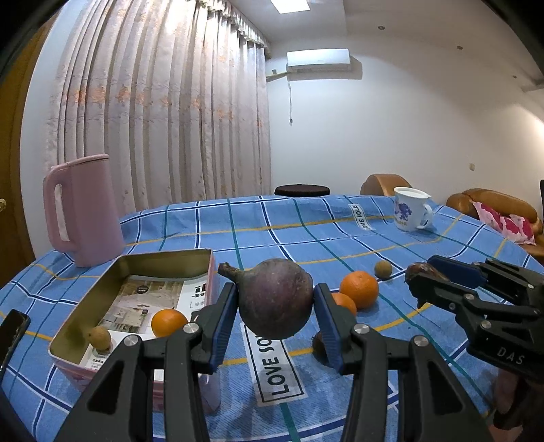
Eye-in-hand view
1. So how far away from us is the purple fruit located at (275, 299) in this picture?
10.3 cm.
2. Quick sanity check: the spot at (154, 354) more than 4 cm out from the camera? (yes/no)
Yes.
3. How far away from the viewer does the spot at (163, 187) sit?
119.1 cm.
